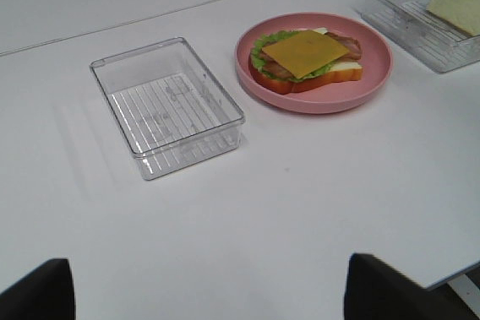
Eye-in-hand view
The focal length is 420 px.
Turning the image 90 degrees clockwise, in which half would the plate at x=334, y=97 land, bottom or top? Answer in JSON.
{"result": "bottom"}

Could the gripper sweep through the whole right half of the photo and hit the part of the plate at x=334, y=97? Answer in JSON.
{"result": "yes"}

